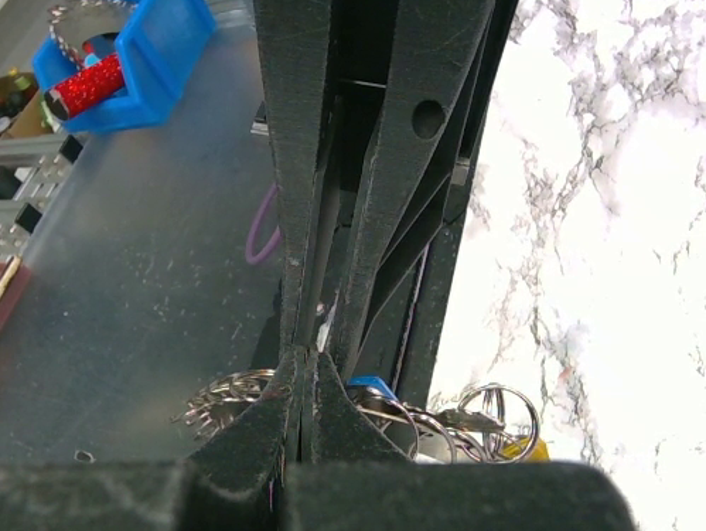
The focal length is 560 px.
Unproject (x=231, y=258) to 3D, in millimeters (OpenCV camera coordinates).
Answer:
(-119, -7, 542)

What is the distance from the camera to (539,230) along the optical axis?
450 millimetres

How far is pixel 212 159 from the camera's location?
0.639m

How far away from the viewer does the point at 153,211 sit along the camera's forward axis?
623 mm

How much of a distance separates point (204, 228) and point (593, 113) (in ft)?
1.268

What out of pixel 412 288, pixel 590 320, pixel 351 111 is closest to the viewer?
pixel 351 111

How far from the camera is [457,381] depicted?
0.402 metres

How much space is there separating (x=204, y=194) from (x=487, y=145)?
302 mm

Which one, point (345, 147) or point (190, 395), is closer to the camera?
point (345, 147)

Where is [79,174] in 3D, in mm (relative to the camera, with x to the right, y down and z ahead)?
(-359, -119, 718)

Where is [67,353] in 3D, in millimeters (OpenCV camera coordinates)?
(-290, 89, 546)

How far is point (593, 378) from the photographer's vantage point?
373mm

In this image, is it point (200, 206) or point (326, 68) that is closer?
point (326, 68)

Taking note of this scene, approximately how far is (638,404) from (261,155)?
438 millimetres

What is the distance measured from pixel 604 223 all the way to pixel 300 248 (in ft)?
1.154

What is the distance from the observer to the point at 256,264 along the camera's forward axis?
0.526 meters

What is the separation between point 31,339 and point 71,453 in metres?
0.163

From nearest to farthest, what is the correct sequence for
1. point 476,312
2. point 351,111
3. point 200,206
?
point 351,111 → point 476,312 → point 200,206

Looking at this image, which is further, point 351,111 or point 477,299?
point 477,299

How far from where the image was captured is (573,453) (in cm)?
35.1

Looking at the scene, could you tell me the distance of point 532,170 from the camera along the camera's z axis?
484mm

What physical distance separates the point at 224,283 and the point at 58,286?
0.733 ft

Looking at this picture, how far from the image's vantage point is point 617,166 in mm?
459
